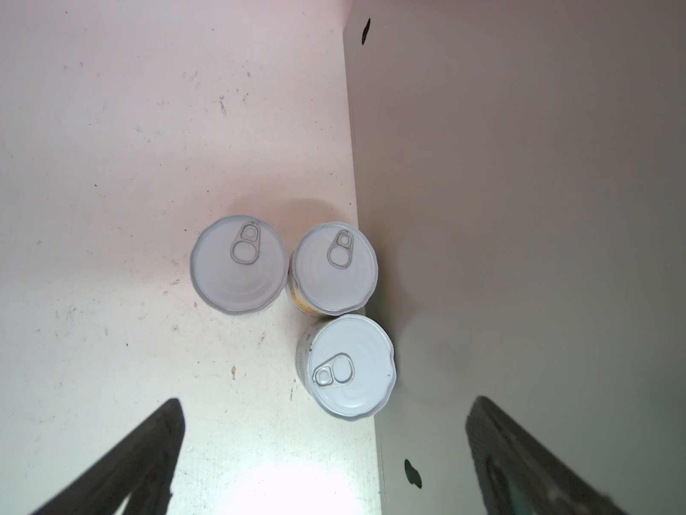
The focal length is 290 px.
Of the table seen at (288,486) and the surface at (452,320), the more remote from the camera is the table seen at (288,486).
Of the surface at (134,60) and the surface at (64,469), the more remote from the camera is the surface at (134,60).
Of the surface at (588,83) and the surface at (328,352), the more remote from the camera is the surface at (328,352).
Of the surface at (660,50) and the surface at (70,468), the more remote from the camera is the surface at (70,468).
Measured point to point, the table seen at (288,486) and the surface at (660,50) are 326 mm apart.
